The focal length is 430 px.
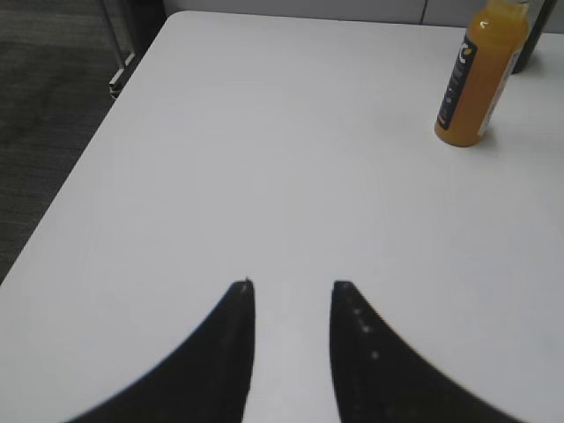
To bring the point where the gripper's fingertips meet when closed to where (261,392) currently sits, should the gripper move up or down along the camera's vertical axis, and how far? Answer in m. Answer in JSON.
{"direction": "down", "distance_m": 0.095}

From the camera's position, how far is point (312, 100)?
1.587 ft

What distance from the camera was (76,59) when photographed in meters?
1.57

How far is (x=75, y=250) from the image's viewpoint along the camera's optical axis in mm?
366

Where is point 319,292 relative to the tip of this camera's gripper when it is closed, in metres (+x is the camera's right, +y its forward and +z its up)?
(0.024, 0.211, -0.039)

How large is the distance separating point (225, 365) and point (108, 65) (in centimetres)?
165.7

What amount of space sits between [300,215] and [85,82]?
135.7 cm

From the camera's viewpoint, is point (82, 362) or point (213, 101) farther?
point (213, 101)

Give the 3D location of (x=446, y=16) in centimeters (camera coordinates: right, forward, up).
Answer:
(21.0, 56.7, 23.7)

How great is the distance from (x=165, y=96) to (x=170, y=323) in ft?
0.93

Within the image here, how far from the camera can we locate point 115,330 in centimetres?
31.9

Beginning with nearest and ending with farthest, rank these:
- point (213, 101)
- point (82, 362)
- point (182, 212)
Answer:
point (82, 362), point (182, 212), point (213, 101)

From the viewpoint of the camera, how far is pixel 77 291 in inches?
13.43

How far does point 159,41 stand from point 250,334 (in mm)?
553

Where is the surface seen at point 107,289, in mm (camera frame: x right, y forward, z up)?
(-139, 341, -71)

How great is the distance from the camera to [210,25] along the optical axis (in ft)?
1.97

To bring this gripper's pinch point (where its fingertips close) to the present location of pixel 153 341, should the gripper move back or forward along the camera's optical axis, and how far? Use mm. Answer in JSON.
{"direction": "forward", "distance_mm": 192}

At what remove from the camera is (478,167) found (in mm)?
406

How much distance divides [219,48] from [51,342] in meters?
0.40

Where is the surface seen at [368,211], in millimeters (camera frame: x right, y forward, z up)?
(74, 378, -12)

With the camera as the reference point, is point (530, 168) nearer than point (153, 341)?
No

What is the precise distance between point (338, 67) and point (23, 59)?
4.980 feet

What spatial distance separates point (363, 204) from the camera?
384mm

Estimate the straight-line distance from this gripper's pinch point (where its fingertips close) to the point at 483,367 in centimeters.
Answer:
22.9

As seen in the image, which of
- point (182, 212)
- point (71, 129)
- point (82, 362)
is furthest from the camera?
point (71, 129)

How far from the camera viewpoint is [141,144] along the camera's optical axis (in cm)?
44.9

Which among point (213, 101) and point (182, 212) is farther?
point (213, 101)
